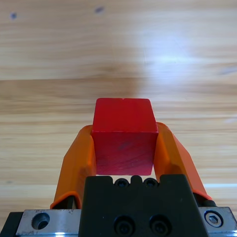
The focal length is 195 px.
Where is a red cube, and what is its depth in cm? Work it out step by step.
Pixel: (124, 143)
Opposite edges: (91, 136), (157, 137)
Span in the image = √((157 − 91)² + (137 − 136)²) = 66 px
True span ≈ 4.0 cm
Distance from the camera = focal length × true span / span in the image = 195 × 4.0 / 66 = 11.8 cm
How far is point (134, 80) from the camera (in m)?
0.177
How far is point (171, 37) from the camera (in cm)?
15.8
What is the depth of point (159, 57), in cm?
16.6
